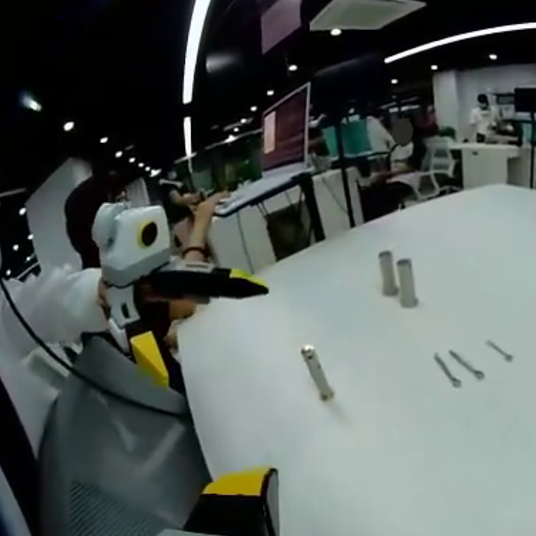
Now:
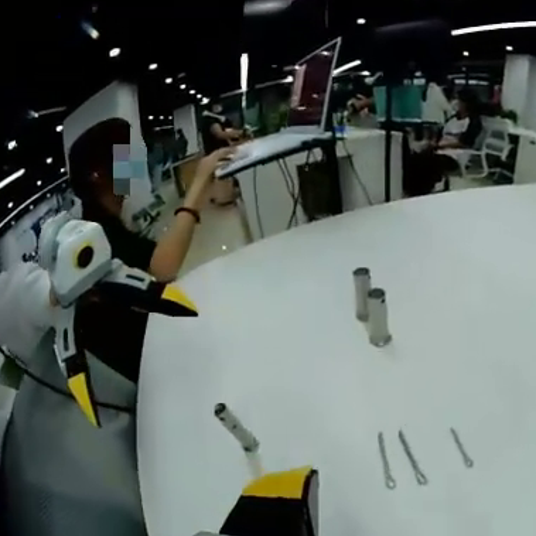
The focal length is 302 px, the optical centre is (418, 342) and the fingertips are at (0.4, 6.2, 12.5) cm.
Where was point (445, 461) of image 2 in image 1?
[491, 361]
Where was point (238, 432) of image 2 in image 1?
[318, 376]
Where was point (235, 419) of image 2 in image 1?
[318, 360]
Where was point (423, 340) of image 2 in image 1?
[442, 297]
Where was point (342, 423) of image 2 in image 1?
[402, 356]
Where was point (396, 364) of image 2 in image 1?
[428, 314]
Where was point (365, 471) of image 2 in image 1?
[433, 380]
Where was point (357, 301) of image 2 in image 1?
[383, 280]
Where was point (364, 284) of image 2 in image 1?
[388, 263]
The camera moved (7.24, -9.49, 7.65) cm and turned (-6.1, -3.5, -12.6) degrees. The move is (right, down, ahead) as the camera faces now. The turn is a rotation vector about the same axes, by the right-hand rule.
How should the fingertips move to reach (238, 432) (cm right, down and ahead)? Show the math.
In image 1: (318, 376)
Lens distortion: too large to triangulate
Estimated depth ≈ 21.2 cm
Right of the camera ≈ -15.2 cm
Down from the camera ≈ 7.6 cm
From the fingertips = (right, down, depth) − fingertips = (-15.2, 7.6, 21.2) − (0.4, 6.2, 12.5) = (-15.6, 1.4, 8.7) cm
Between the fingers? no
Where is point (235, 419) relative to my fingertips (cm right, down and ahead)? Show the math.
In image 1: (318, 360)
Lens distortion: too large to triangulate
Estimated depth ≈ 20.7 cm
Right of the camera ≈ -15.0 cm
Down from the camera ≈ 6.3 cm
From the fingertips = (right, down, depth) − fingertips = (-15.0, 6.3, 20.7) − (0.4, 6.2, 12.5) = (-15.4, 0.1, 8.2) cm
Between the fingers? no
